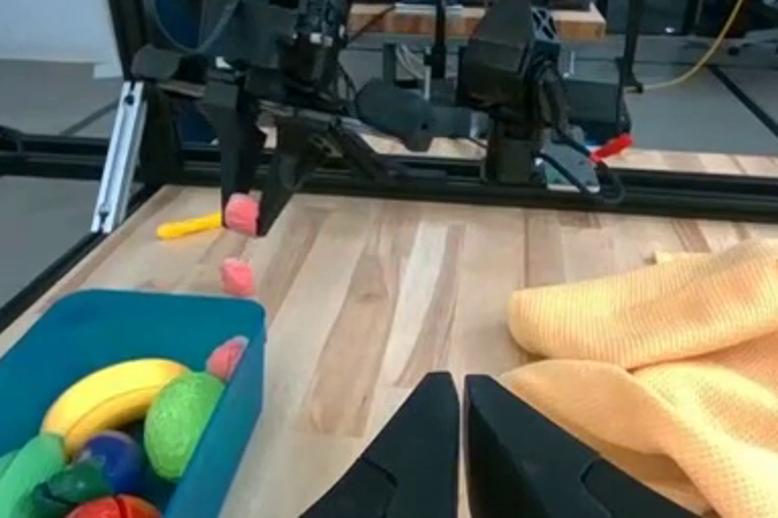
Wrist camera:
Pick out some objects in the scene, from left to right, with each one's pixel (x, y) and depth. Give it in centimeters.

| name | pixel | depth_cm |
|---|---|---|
| yellow toy banana | [116, 395] | 35.9 |
| green toy fruit | [179, 415] | 33.6 |

